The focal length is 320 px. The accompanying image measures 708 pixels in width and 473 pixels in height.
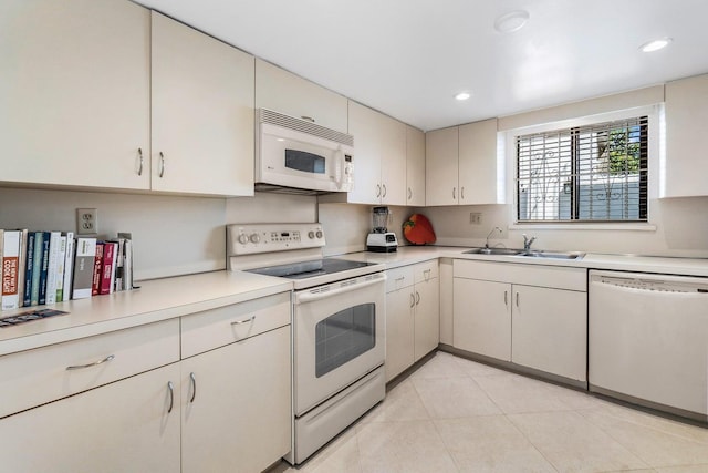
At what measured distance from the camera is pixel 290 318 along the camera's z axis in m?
1.57

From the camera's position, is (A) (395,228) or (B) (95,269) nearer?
(B) (95,269)

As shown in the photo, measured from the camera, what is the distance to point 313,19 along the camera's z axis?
1.50m

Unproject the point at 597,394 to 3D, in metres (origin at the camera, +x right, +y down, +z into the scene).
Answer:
(1.67, 1.09, 2.21)

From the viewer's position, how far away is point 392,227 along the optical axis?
3.38 metres

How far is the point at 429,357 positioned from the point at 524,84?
227 centimetres

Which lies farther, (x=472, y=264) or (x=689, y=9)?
(x=472, y=264)

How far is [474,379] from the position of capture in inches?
97.2

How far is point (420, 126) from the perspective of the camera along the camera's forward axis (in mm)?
3238

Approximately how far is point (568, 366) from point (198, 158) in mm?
2712

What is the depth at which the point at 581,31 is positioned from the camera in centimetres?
161

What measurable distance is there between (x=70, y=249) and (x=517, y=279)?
2.69m

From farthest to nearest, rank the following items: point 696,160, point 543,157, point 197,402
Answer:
point 543,157, point 696,160, point 197,402

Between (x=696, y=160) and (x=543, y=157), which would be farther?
(x=543, y=157)

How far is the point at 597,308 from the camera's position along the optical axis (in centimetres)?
216

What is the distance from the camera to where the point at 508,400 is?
85.6 inches

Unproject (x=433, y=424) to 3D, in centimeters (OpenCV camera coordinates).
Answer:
(47, 112, 193)

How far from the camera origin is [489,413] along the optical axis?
203cm

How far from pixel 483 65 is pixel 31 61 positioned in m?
2.12

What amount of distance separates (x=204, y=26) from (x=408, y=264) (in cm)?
190

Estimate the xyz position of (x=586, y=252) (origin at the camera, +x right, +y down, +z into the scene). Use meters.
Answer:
(1.96, 0.13, 2.71)

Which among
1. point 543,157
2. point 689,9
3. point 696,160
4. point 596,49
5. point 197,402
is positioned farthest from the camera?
point 543,157

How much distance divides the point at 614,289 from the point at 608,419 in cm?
79
